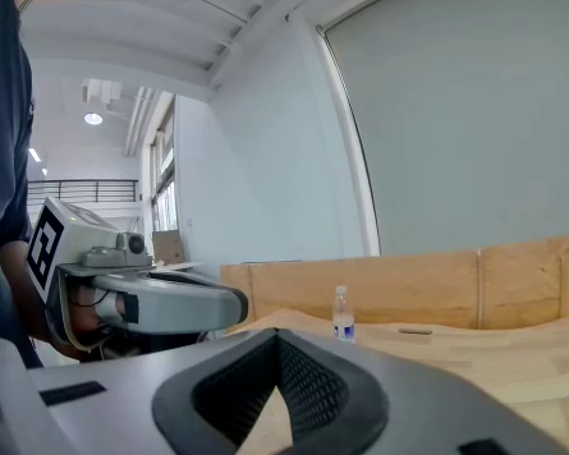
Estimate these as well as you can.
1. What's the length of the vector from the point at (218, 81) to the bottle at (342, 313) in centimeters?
Roughly 225.9cm.
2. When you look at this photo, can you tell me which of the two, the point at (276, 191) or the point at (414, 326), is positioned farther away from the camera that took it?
The point at (276, 191).
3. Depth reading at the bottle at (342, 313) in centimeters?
Roughly 54.6cm.
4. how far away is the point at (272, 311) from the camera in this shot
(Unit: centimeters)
Roughly 118.1cm.
